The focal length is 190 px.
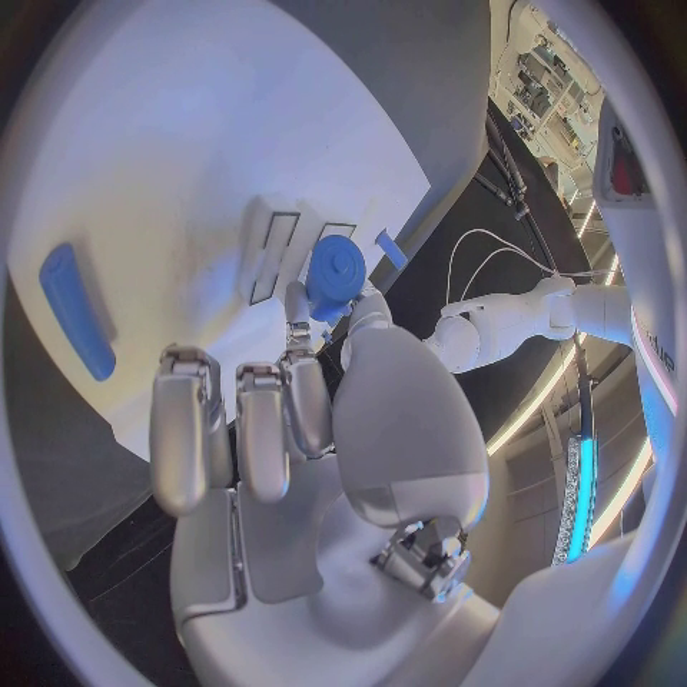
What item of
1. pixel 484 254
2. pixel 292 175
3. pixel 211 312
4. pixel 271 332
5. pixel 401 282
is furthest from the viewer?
pixel 401 282

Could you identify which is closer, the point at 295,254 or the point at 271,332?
the point at 295,254

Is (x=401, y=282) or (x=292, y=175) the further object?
(x=401, y=282)

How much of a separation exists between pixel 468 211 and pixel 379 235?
563mm

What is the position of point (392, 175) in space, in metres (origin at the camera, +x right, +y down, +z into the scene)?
(0.052, -0.124, 0.148)

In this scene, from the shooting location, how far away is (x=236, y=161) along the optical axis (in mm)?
58

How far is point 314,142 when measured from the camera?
76mm

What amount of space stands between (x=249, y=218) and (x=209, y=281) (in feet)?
0.116

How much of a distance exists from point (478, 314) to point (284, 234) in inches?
13.83

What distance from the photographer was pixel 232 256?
3.64 inches

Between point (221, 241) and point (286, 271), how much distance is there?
1.88 inches

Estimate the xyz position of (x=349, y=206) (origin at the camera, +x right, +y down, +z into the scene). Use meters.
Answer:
(0.011, -0.087, 0.141)

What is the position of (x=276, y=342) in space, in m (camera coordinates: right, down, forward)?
(-0.074, 0.000, 0.233)

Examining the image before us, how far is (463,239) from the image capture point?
0.552 meters

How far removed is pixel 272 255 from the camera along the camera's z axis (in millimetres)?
101

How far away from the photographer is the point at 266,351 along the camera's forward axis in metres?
0.227

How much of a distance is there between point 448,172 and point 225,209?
0.367 meters

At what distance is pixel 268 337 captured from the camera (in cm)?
20.3

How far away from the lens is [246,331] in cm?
16.0

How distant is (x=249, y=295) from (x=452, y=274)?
71.0cm

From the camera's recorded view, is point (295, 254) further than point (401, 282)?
No

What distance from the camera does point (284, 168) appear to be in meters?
0.077

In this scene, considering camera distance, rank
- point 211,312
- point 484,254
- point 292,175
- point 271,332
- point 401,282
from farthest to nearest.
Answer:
point 401,282 → point 484,254 → point 271,332 → point 211,312 → point 292,175
